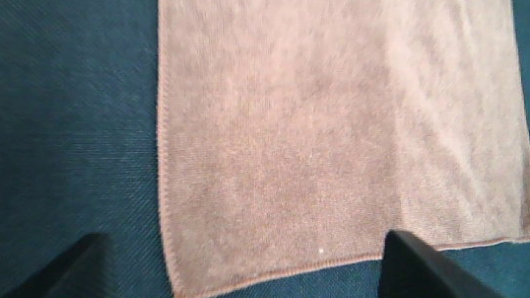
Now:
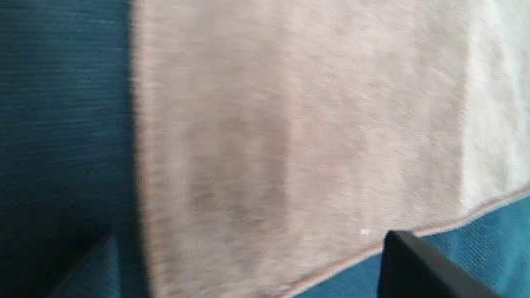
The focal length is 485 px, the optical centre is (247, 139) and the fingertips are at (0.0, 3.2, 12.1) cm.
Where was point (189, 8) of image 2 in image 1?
[186, 102]
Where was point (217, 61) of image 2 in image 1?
[203, 131]
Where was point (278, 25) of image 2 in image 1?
[242, 111]
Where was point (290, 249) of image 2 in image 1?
[259, 252]
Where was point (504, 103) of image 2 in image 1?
[449, 170]
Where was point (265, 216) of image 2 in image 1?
[240, 227]
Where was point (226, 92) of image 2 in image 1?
[210, 149]
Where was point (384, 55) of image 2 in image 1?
[324, 131]
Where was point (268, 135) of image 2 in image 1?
[240, 176]
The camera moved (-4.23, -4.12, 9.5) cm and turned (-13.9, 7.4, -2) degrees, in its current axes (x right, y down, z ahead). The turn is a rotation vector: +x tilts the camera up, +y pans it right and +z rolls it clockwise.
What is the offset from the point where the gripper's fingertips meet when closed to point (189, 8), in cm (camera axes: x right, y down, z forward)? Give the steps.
Same point in image 1: (186, 102)
Lens distortion: small
Without the rotation = (186, 102) rotated by (13.9, -7.4, 2) degrees = (119, -27)
Disparity in x = 119 − 189 = -70 px
Pixels from centre = 119 − 247 = -128 px
Depth = (focal length × move right − pixels from centre × move ahead) / disparity = (485 × (-4.23) − (-128) × 9.5) / (-70) = (-2051.55 − (-1216)) / (-70) = -835.55 / (-70) = 11.9 cm
Right of the camera = (x − centre x) × depth / focal length = (189 − 247) × 11.9 / 485 = -1.4 cm
Down from the camera = (y − centre y) × depth / focal length = (8 − 139) × 11.9 / 485 = -3.2 cm
From the fingertips = (right, down, depth) − fingertips = (-1.4, -3.2, 11.9) − (0.0, 3.2, 12.1) = (-1.4, -6.4, -0.2) cm
Is that point where the fingertips would close? no
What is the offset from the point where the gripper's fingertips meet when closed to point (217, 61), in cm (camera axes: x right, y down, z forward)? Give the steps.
Same point in image 1: (203, 131)
Lens distortion: small
Without the rotation = (203, 131) rotated by (13.9, -7.4, 2) degrees = (138, 6)
Disparity in x = 138 − 217 = -79 px
Pixels from centre = 138 − 247 = -109 px
Depth = (focal length × move right − pixels from centre × move ahead) / disparity = (485 × (-4.23) − (-109) × 9.5) / (-79) = (-2051.55 − (-1035.5)) / (-79) = -1016.05 / (-79) = 12.9 cm
Right of the camera = (x − centre x) × depth / focal length = (217 − 247) × 12.9 / 485 = -0.8 cm
Down from the camera = (y − centre y) × depth / focal length = (61 − 139) × 12.9 / 485 = -2.1 cm
From the fingertips = (right, down, depth) − fingertips = (-0.8, -2.1, 12.9) − (0.0, 3.2, 12.1) = (-0.8, -5.3, 0.8) cm
Is that point where the fingertips would close? no
